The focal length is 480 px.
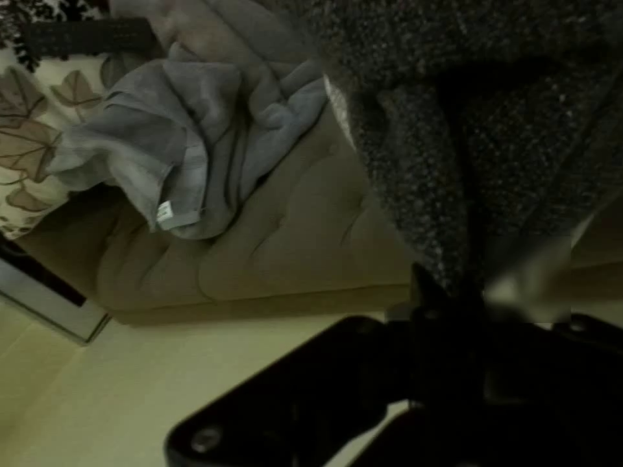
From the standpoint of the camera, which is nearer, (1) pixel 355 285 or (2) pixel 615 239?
(2) pixel 615 239

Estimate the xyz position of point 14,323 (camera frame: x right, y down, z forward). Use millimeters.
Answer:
(-677, 208, 1162)

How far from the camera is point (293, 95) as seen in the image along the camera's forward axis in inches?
29.44

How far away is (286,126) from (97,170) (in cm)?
32.0

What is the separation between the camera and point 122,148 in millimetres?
733

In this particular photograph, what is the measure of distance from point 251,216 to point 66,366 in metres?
0.775

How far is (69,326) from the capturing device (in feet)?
4.018

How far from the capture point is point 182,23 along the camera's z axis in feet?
2.322

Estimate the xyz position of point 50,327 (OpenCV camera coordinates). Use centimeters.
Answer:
(-62.1, 22.7, 120.3)

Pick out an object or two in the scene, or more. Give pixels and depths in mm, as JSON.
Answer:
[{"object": "crumpled pale grey cloth", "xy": [191, 130], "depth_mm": 726}]

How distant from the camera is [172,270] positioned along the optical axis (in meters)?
0.849

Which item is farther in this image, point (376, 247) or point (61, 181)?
point (61, 181)

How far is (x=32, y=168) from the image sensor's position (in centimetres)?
80.1

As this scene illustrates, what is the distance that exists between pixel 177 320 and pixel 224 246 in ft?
1.013

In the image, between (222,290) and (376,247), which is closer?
(376,247)

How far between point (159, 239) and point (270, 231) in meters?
0.310

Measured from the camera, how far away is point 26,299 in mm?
1169

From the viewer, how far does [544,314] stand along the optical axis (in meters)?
0.510
